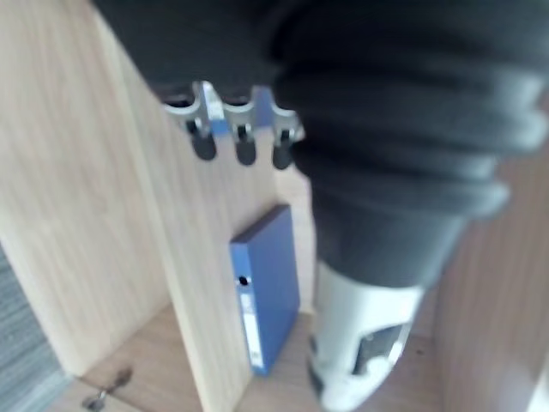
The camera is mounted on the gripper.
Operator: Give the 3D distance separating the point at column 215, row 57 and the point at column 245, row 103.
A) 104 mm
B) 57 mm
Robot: B
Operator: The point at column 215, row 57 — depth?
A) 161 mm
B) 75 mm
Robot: B
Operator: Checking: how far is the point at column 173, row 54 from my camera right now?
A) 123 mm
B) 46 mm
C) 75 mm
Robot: C
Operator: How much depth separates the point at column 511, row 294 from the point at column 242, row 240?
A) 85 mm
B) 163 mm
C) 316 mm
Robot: B
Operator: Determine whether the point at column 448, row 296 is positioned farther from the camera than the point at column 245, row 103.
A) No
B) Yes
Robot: B
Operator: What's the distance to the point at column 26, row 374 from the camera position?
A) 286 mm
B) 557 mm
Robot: B
